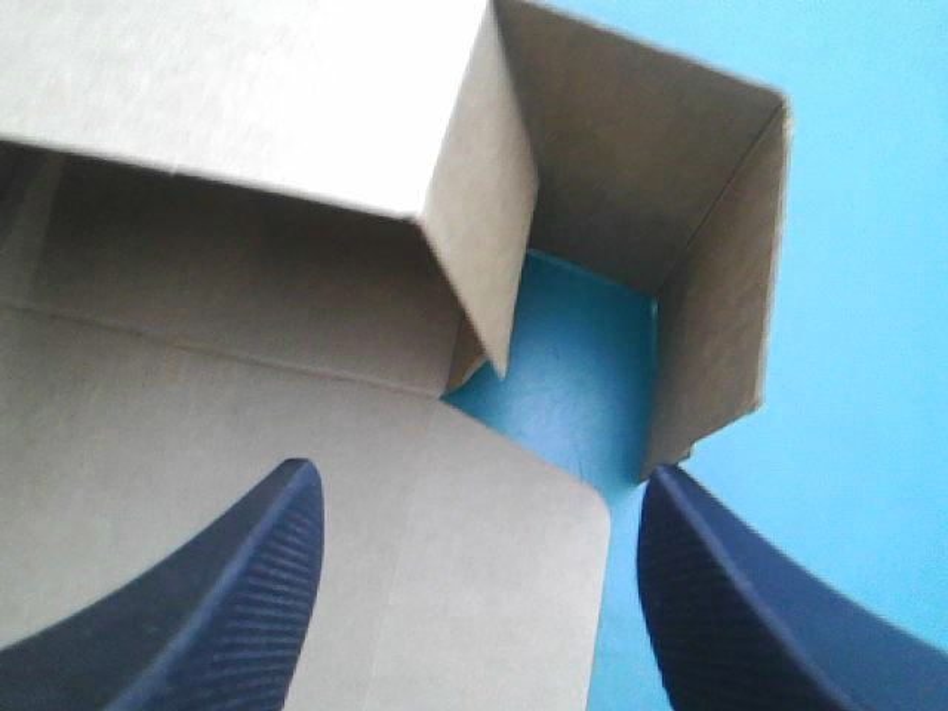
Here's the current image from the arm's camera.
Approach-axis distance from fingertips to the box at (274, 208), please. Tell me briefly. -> Roughly 31 cm ahead of the tips.
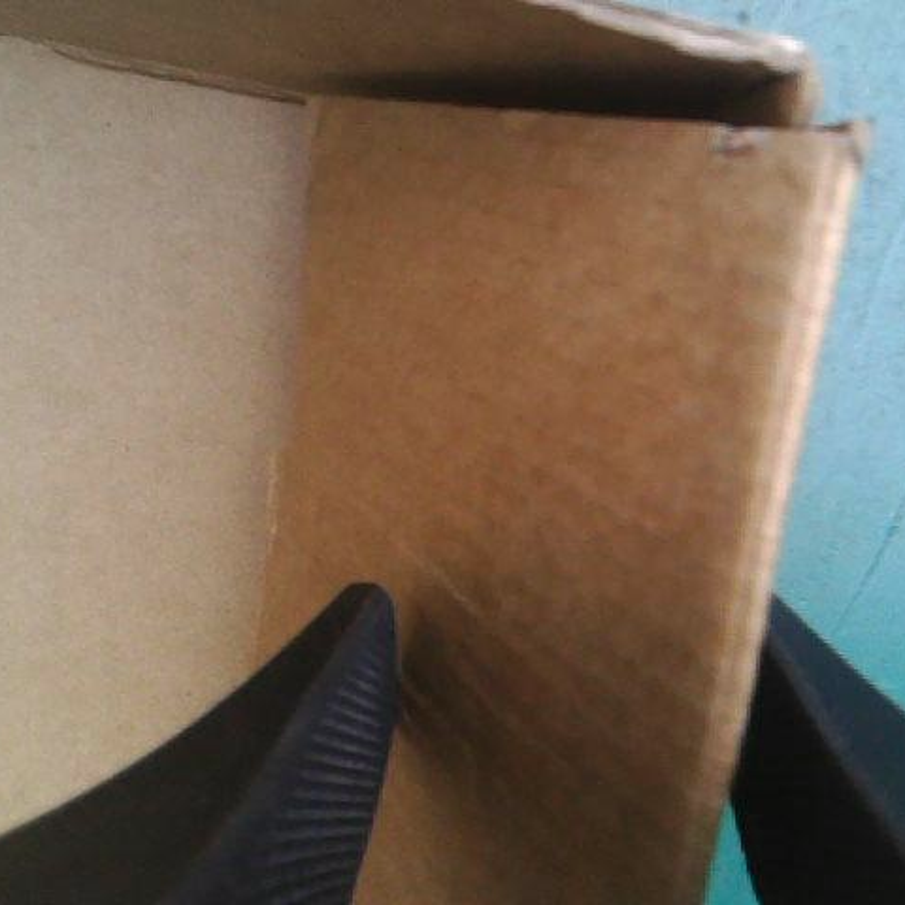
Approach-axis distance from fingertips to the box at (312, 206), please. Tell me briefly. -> Roughly 6 cm ahead of the tips.
